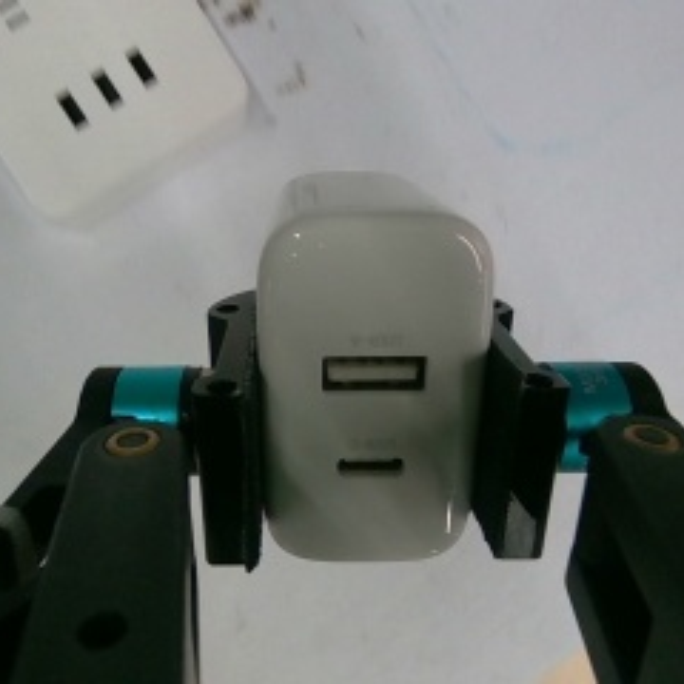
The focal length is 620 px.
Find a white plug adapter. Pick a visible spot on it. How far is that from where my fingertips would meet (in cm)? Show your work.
Where the fingertips would meet: pixel (341, 377), depth ≈ 11.2 cm
White plug adapter: pixel (374, 286), depth ≈ 8.6 cm
Ahead = object depth - fingertip depth = 8.6 - 11.2 = -2.6 cm
Right of the fingertips ≈ 0.3 cm
Down from the fingertips ≈ -1.4 cm
Distance = sqrt(ahead^2 + right^2 + down^2) = sqrt((-2.6)^2 + 0.3^2 + (-1.4)^2) = 3.0 cm
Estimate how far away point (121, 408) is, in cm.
8.7
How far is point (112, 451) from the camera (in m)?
0.07
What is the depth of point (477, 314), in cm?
8.7
